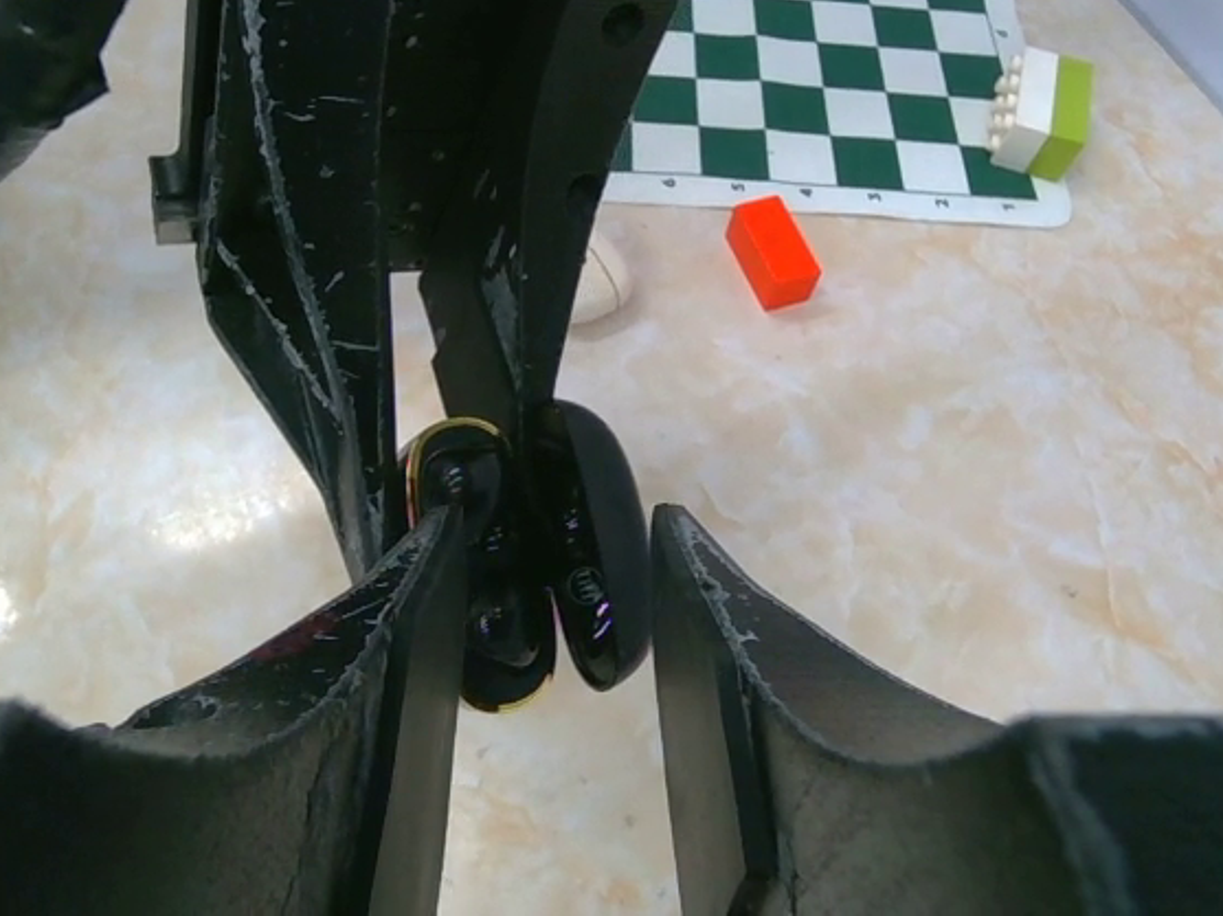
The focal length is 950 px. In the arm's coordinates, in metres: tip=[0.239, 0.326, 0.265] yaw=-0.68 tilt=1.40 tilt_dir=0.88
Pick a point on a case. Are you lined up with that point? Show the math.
Case: pixel (501, 640)
Going straight down, the gripper lands at: (552, 579)
Gap right in the image ≈ -0.008 m
Gap up in the image ≈ -0.012 m
Image right, in the arm's axes = (cos(yaw), sin(yaw)) = (cos(-0.68), sin(-0.68)) = (0.778, -0.629)
Image up, in the arm's axes = (-sin(yaw), cos(yaw)) = (0.629, 0.778)
Move = gap right × image right + gap up × image up = -0.008 × (0.778, -0.629) + (-0.012) × (0.629, 0.778) = (-0.014, -0.004) m
New position = tip + move = (0.239, 0.326) + (-0.014, -0.004) = (0.225, 0.322) m
Length of the move = √((-0.014)² + (-0.004)²) = 0.015 m
Lined up (within 0.02 m)? 0.015 < 0.02, so yes
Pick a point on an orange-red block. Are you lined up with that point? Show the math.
Orange-red block: pixel (771, 255)
Going straight down, the gripper lands at: (552, 579)
Gap right in the image ≈ 0.113 m
Gap up in the image ≈ 0.234 m
Image right, in the arm's axes = (cos(yaw), sin(yaw)) = (cos(-0.68), sin(-0.68)) = (0.778, -0.629)
Image up, in the arm's axes = (-sin(yaw), cos(yaw)) = (0.629, 0.778)
Move = gap right × image right + gap up × image up = 0.113 × (0.778, -0.629) + 0.234 × (0.629, 0.778) = (0.235, 0.111) m
New position = tip + move = (0.239, 0.326) + (0.235, 0.111) = (0.474, 0.437) m
Length of the move = √(0.235² + 0.111²) = 0.260 m
Lined up (within 0.02 m)? 0.260 ≥ 0.02, so no
